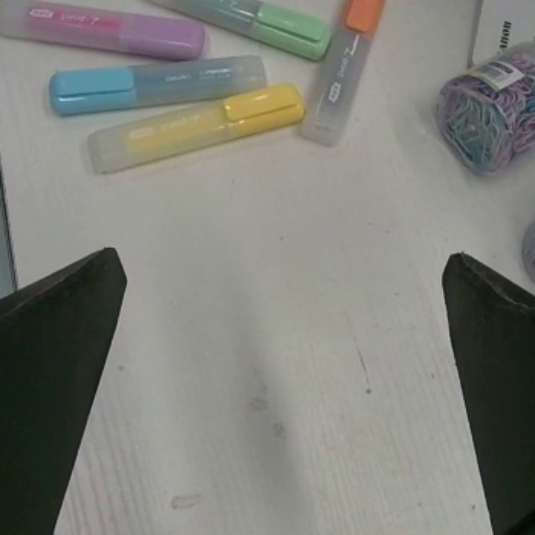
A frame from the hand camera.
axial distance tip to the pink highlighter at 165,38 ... 20 centimeters
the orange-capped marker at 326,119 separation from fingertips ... 20 centimeters
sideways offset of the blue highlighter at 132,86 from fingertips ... Left by 9 centimeters
